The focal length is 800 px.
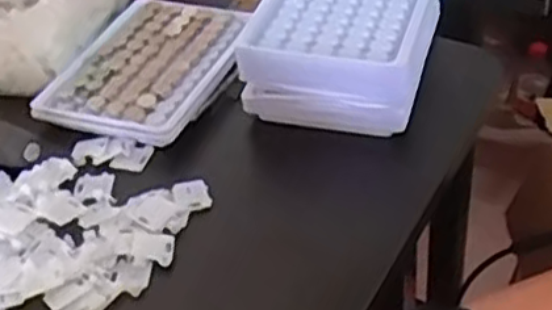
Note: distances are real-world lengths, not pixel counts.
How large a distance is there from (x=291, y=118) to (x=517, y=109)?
3.980 feet

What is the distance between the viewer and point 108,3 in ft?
1.844

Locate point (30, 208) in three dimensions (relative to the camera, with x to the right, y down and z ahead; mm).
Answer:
(-128, 28, 428)

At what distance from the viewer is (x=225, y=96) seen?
501mm

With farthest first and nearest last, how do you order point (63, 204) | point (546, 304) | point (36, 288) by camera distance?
point (63, 204) > point (36, 288) > point (546, 304)

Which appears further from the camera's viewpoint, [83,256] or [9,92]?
[9,92]

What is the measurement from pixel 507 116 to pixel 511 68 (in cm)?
10.6

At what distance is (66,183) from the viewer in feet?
1.474

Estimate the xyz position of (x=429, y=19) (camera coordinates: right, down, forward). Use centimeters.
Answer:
(9.3, -8.2, 47.5)

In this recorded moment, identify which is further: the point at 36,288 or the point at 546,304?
the point at 36,288

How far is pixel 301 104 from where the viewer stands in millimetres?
459

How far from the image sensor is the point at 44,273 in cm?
39.4

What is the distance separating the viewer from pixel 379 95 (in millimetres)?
436

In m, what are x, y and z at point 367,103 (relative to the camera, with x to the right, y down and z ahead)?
(0.051, -0.029, 0.441)

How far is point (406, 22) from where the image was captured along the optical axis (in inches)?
17.98

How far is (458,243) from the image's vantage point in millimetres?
756

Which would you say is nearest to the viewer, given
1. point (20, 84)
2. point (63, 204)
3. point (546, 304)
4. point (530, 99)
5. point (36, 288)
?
point (546, 304)

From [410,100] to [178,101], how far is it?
139mm

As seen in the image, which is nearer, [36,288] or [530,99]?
[36,288]

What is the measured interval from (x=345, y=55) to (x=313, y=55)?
0.017 metres

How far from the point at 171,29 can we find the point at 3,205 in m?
0.166

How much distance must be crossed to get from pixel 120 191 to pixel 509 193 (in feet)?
3.688

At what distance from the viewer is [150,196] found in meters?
0.432
